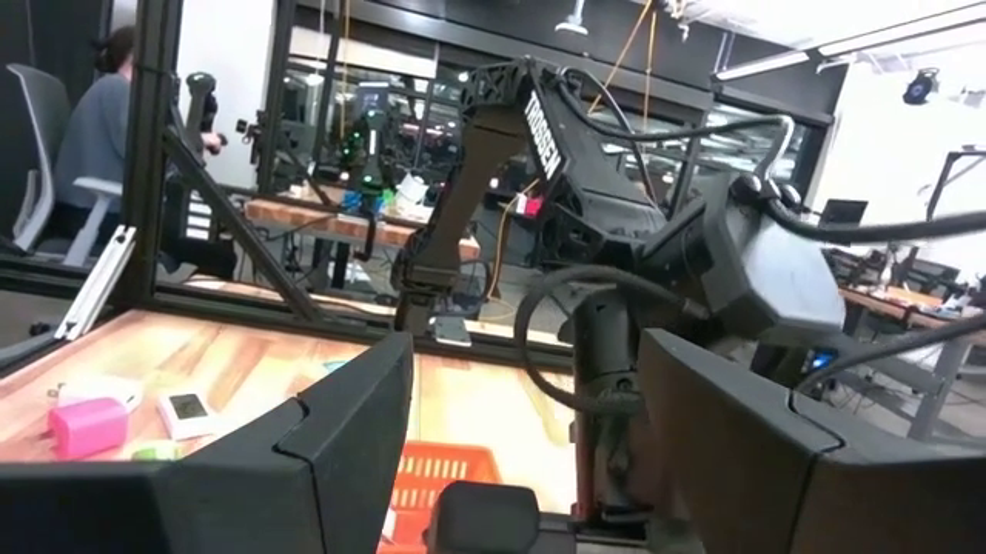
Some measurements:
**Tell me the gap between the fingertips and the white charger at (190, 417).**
429mm

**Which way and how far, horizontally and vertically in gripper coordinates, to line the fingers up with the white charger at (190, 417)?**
left by 268mm, then down by 212mm

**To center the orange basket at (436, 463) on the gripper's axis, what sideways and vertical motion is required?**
left by 53mm, then down by 221mm

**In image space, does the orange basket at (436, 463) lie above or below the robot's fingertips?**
below

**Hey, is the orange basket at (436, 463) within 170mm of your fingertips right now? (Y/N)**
N

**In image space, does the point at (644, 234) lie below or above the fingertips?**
above

